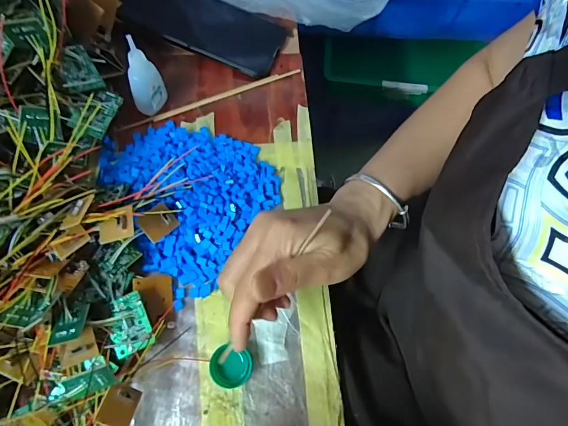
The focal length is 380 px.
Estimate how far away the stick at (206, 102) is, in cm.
40.6
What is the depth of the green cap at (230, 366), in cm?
29.8
